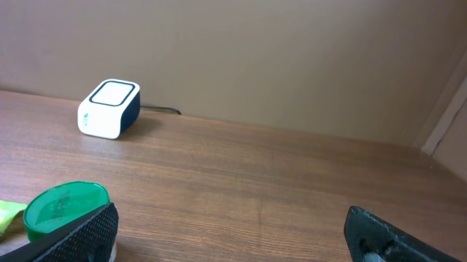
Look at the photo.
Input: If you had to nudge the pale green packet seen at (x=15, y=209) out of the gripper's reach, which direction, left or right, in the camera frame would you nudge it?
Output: left
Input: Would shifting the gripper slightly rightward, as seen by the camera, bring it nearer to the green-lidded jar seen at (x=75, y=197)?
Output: no
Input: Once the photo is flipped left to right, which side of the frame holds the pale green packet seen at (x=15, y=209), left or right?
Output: right
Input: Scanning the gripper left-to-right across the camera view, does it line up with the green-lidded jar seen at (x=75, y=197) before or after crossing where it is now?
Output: before
